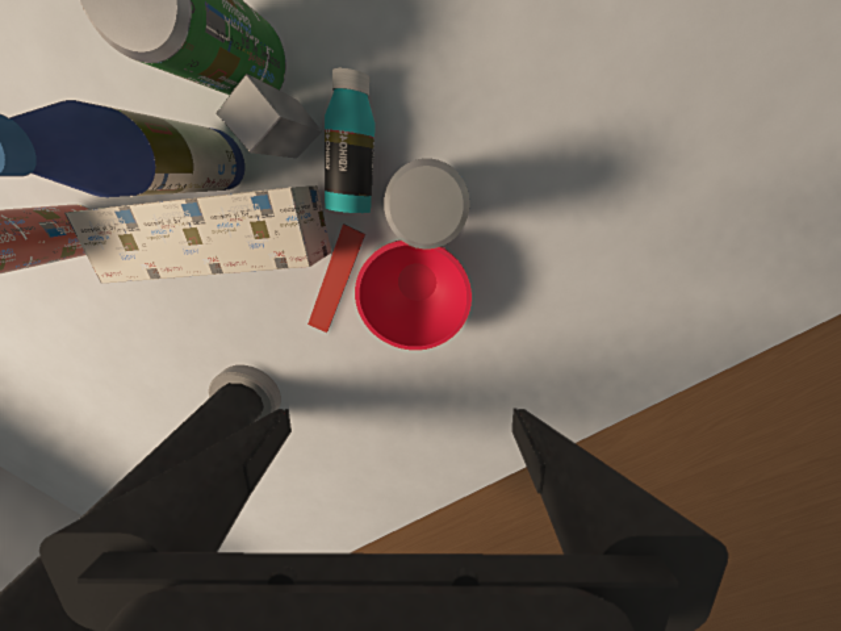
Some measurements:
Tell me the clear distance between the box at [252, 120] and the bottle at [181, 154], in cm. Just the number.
4.0
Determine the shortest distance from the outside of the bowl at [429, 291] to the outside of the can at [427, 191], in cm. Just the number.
1.0
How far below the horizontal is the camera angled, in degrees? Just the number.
66
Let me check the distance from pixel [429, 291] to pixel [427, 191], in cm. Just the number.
17.0
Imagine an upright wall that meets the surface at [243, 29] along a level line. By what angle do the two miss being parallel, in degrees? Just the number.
0
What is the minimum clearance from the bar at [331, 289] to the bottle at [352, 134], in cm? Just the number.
1.8
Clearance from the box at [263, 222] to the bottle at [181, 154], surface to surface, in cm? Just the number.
0.5
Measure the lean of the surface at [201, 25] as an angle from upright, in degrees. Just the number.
0
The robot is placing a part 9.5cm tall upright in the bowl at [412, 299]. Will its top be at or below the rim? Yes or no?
no
